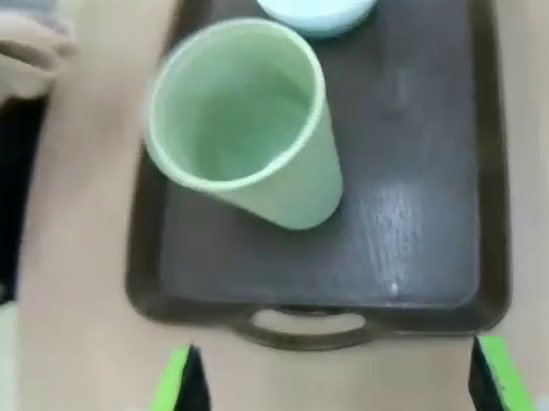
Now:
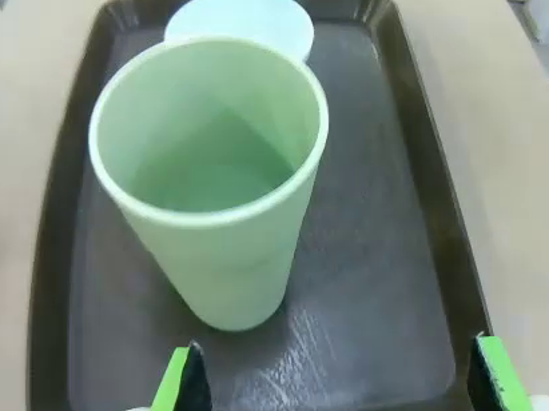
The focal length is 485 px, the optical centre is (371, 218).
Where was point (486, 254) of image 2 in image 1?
[533, 184]
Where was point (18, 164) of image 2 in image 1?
[132, 78]
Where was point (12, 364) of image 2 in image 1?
[123, 244]
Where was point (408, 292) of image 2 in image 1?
[449, 211]
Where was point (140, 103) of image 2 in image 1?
[196, 71]
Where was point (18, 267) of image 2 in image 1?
[131, 166]
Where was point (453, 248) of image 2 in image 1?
[495, 177]
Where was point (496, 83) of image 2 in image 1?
out of view
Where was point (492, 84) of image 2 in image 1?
out of view
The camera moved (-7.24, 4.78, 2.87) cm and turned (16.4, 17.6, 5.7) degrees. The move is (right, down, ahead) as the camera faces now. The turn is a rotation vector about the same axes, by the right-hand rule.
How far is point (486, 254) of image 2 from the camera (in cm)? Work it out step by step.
Match in image 1: (533, 184)
Lens distortion: too large to triangulate
Depth ≈ 35.2 cm
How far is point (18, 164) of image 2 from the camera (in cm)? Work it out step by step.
Match in image 1: (132, 78)
Lens distortion: too large to triangulate
Depth ≈ 31.1 cm
